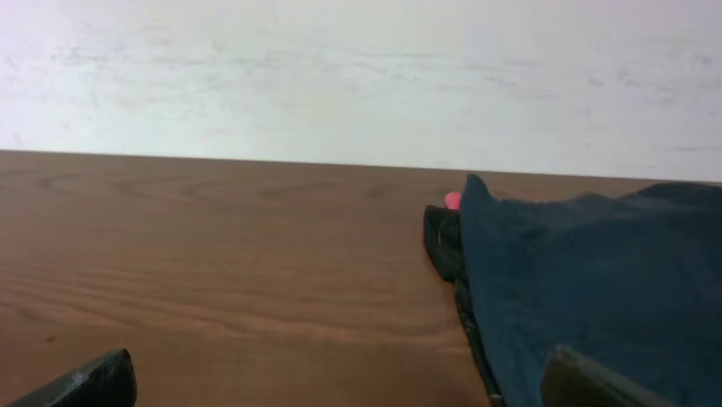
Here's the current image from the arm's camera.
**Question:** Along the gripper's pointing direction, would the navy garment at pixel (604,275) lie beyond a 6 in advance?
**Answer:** Yes

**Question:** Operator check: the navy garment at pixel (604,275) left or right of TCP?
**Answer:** Right

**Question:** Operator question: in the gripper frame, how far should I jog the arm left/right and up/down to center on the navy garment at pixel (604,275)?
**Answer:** Right by 9.2 in / down by 4.6 in

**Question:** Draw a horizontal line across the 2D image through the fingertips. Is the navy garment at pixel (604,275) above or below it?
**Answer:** Above

